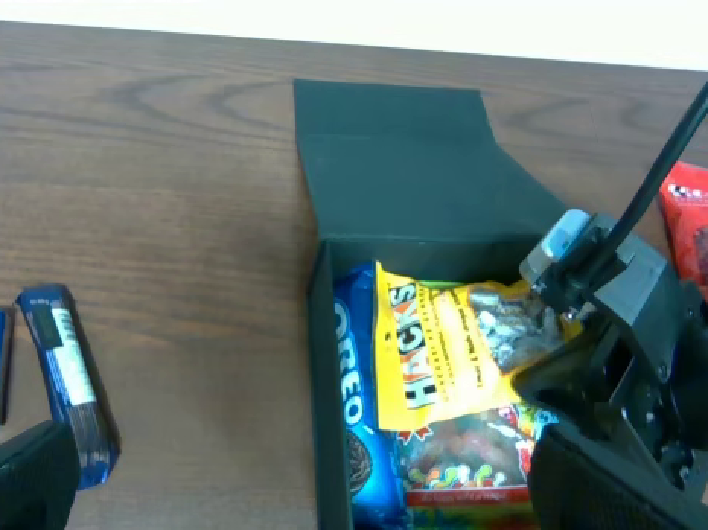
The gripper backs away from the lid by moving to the left.
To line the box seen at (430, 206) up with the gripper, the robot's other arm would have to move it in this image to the left.
